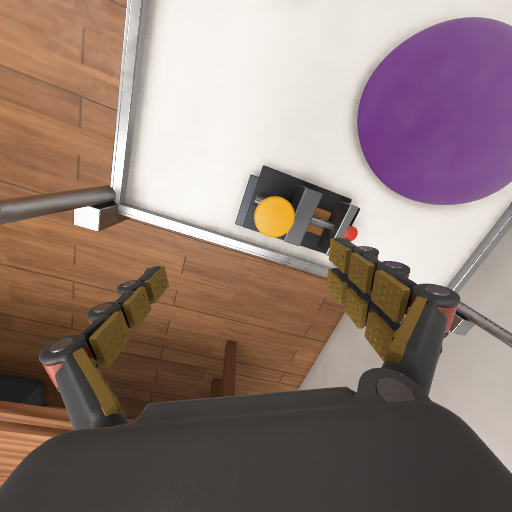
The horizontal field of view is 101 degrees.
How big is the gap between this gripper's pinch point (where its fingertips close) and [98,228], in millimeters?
276

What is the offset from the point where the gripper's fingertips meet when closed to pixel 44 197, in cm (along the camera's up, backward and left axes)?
(7.5, -5.6, 22.2)

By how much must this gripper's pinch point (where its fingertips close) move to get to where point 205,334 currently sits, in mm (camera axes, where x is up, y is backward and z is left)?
(-574, -1386, 371)

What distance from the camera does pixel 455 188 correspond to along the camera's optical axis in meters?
0.36

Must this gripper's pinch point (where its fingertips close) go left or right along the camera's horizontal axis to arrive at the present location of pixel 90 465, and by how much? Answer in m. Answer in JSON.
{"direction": "left", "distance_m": 0.023}

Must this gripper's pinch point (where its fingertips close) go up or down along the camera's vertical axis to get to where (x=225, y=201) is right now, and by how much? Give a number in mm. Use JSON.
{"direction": "up", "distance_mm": 108}

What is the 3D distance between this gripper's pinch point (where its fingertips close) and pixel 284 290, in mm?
1317

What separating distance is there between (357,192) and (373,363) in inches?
46.91

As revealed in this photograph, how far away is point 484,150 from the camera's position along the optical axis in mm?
331

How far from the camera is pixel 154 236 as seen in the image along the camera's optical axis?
1.25 meters

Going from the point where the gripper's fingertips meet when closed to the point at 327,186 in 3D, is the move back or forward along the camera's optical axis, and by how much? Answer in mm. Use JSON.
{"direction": "forward", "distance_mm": 202}

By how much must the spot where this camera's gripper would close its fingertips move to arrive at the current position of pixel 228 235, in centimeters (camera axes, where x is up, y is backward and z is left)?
(5.0, -22.1, 4.5)

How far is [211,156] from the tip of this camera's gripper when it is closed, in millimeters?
256

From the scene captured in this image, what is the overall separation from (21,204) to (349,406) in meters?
0.30

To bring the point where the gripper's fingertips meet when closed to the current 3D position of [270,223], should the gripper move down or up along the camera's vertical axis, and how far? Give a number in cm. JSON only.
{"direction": "up", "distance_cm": 5.9}

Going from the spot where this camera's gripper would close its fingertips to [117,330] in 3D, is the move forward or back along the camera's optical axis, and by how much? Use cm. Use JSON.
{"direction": "back", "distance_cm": 6.4}

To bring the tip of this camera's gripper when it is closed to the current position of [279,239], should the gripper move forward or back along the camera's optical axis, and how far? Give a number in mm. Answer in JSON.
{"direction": "forward", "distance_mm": 235}

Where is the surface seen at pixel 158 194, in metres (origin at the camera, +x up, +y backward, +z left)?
(0.106, -0.360, 0.168)

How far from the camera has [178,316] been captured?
1.48 metres

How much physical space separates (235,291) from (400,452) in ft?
4.66
